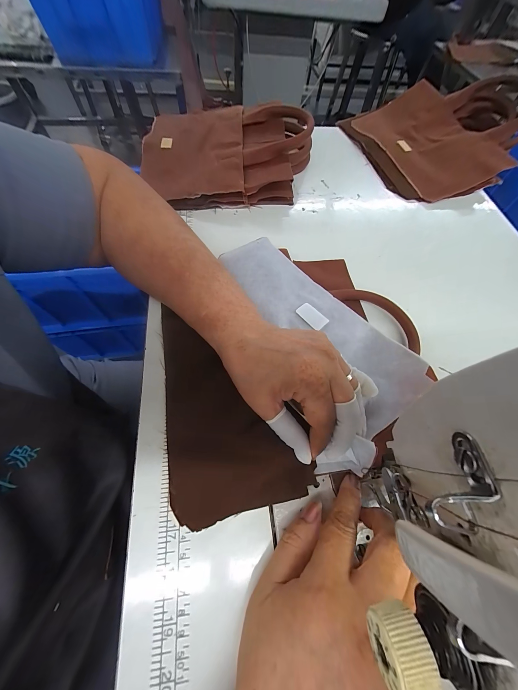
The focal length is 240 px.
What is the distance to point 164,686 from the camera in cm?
14.5

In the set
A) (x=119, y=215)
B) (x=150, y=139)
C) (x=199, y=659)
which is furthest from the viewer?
(x=150, y=139)

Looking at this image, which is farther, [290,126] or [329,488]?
[290,126]

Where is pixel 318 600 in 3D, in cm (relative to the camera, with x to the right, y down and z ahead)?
(3.2, 13.7, 12.8)

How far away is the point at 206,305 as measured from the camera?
0.658 ft

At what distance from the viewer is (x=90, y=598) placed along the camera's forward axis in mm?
262

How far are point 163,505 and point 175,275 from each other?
0.190 m

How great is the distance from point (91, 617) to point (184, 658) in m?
0.199

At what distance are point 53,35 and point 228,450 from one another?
4.873 feet

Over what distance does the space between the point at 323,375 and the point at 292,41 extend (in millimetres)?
1699

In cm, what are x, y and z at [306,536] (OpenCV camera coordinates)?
(3.3, 13.3, 16.6)

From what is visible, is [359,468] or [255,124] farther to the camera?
[255,124]

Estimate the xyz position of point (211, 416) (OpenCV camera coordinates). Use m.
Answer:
(-0.043, 0.064, 0.213)

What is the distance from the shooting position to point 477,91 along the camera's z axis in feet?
1.347

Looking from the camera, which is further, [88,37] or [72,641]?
[88,37]

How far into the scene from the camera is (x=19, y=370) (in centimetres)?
18.0

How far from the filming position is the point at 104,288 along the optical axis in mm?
519

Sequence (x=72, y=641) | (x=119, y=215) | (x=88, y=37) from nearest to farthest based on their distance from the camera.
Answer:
(x=119, y=215), (x=72, y=641), (x=88, y=37)

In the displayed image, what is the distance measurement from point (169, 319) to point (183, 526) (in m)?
0.181

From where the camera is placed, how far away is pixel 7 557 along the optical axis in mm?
170

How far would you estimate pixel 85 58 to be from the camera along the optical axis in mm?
834

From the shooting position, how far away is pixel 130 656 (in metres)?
0.148

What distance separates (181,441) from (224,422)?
3.9cm
